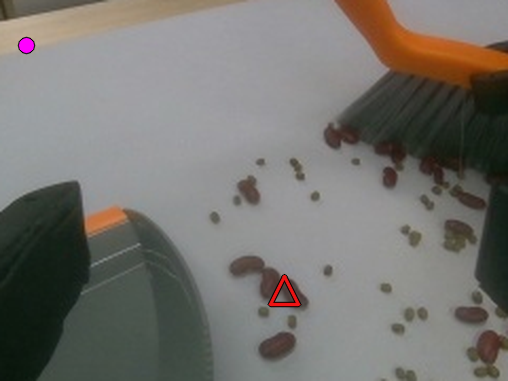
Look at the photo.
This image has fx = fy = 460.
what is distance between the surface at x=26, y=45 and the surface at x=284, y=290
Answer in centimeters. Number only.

31.9

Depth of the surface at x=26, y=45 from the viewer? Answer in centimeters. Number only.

38.2

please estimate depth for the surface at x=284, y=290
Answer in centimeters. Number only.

21.5

